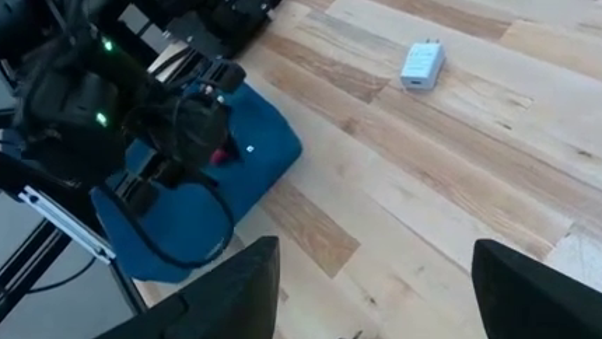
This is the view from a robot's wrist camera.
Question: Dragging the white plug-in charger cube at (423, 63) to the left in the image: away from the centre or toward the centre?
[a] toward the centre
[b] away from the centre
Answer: a

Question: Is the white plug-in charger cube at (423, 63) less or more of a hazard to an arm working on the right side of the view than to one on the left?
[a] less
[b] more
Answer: b

